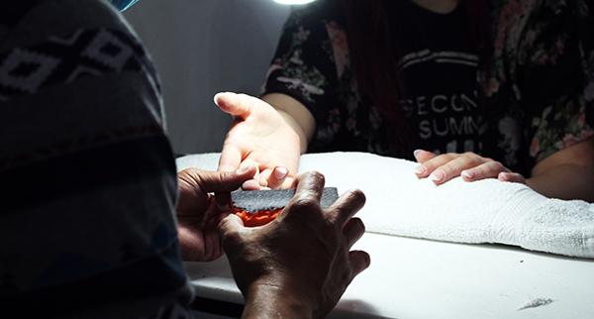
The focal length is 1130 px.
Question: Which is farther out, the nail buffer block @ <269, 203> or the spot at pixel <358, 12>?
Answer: The spot at pixel <358, 12>.

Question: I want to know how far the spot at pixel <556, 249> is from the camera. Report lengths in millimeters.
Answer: 1015 millimetres.

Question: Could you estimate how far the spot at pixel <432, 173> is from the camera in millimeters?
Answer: 1146 millimetres.

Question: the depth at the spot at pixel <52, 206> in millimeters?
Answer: 660 millimetres.

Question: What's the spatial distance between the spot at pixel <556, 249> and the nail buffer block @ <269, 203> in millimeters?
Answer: 262 millimetres.

